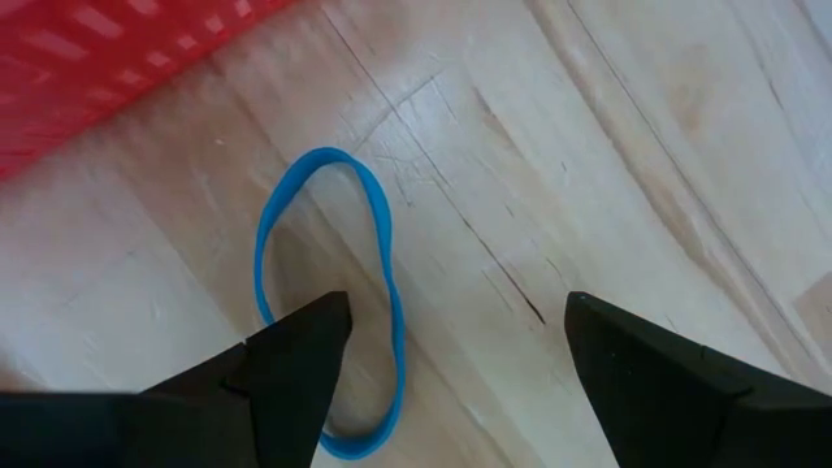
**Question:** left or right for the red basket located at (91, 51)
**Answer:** left

